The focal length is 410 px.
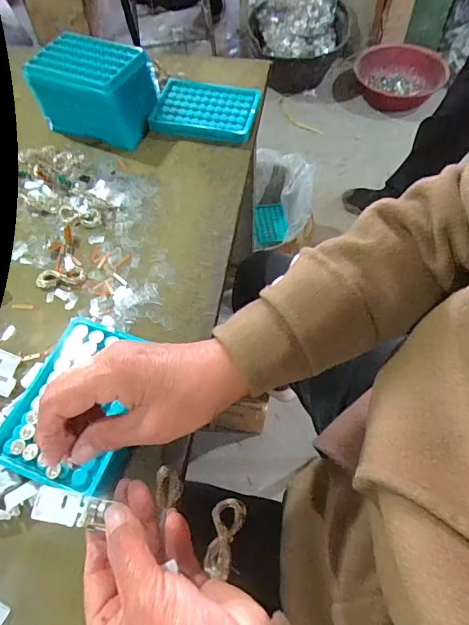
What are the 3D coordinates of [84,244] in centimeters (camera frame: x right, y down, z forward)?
(-16.4, -7.5, 45.1)

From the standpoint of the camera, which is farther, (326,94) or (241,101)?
(326,94)

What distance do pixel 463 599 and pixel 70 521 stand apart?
218mm

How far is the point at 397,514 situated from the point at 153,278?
30.9 centimetres

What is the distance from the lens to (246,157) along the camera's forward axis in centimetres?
51.7

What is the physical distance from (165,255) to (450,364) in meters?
0.294

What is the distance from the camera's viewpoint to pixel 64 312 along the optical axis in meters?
0.409

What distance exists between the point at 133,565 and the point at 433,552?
15.3 centimetres

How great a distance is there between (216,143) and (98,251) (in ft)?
0.693

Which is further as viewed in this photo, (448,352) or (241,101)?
(241,101)

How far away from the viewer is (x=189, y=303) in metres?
0.409

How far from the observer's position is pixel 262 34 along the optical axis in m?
1.640

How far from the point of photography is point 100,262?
1.437ft

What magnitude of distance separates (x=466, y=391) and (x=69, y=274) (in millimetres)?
368

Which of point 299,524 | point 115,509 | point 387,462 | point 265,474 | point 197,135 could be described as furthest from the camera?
point 265,474

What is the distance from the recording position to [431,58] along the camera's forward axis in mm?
1782

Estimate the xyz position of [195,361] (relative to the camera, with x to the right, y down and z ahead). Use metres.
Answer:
(-0.025, 0.032, 0.268)

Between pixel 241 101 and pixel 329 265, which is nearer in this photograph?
pixel 329 265

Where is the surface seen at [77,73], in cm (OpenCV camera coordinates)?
(-18.2, -27.6, 47.7)

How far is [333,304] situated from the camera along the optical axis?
27.5 centimetres

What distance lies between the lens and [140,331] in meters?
0.399

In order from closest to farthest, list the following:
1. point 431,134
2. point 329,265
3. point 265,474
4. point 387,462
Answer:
1. point 387,462
2. point 329,265
3. point 265,474
4. point 431,134

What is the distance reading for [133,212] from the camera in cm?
47.1
